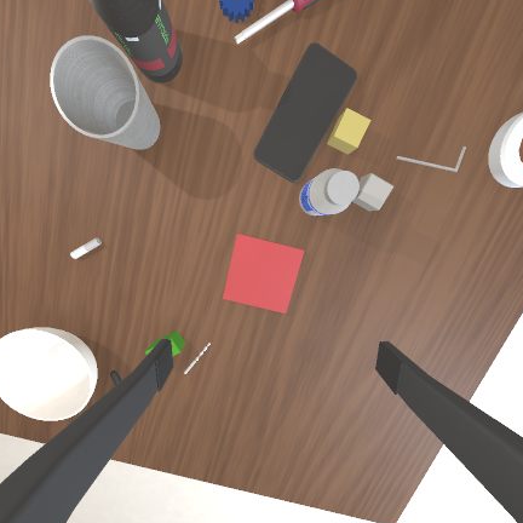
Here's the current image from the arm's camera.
### In gripper terms, how much left/right and up/down until the tool tip points at the phone, in m?
0.052 right, 0.185 up

### the move, not forward, that aims the claw at the drill bit at (196, 358), in m?
0.101 left, 0.152 down

### Measure the sideways offset of the cup from the jaws. In m, please.
0.181 left

